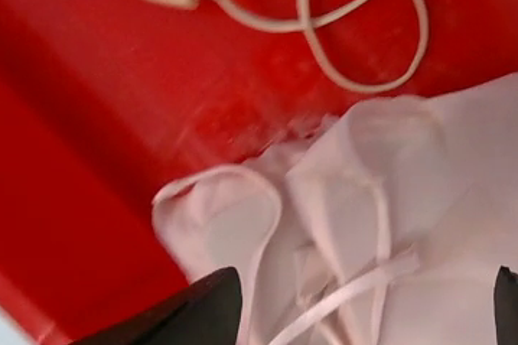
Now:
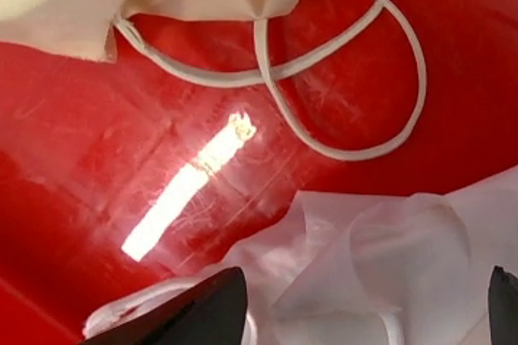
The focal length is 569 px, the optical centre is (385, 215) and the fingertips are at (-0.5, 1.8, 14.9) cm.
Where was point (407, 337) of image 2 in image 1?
[394, 210]
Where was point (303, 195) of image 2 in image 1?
[329, 118]
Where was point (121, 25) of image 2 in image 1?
out of view
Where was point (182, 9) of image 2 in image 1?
out of view
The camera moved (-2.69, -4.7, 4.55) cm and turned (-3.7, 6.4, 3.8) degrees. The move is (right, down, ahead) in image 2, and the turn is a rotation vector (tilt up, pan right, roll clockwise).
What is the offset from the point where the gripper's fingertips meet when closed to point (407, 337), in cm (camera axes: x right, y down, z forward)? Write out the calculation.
Match in image 1: (394, 210)
Lens distortion: small
With the camera's turn undone = (394, 210) rotated by (3.7, -6.4, -3.8) degrees = (329, 175)
Shift in y = 175 - 337 = -162 px
Pixels from centre = 175 - 215 = -40 px
Depth = (focal length * move down - pixels from centre * move ahead) / shift = (569 * (-4.7) - (-40) * 4.55) / (-162) = (-2674.3 - (-182)) / (-162) = -2492.3 / (-162) = 15.4 cm
Right of the camera = (x - centre x) * depth / focal length = (407 - 385) * 15.4 / 569 = 0.6 cm
Down from the camera = (y - centre y) * depth / focal length = (337 - 215) * 15.4 / 569 = 3.3 cm
From the fingertips = (right, down, depth) - fingertips = (0.6, 3.3, 15.4) - (-0.5, 1.8, 14.9) = (1.1, 1.5, 0.5) cm
Between the fingers? maybe
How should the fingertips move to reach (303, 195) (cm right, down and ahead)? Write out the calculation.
Match in image 1: (329, 118)
Lens distortion: small
With the camera's turn undone = (329, 118) rotated by (3.7, -6.4, -3.8) degrees = (255, 84)
Shift in y = 84 - 195 = -111 px
Pixels from centre = 84 - 215 = -131 px
Depth = (focal length * move down - pixels from centre * move ahead) / shift = (569 * (-4.7) - (-131) * 4.55) / (-111) = (-2674.3 - (-596.05)) / (-111) = -2078.25 / (-111) = 18.7 cm
Right of the camera = (x - centre x) * depth / focal length = (303 - 385) * 18.7 / 569 = -2.7 cm
Down from the camera = (y - centre y) * depth / focal length = (195 - 215) * 18.7 / 569 = -0.7 cm
From the fingertips = (right, down, depth) - fingertips = (-2.7, -0.7, 18.7) - (-0.5, 1.8, 14.9) = (-2.2, -2.5, 3.8) cm
Between the fingers? no
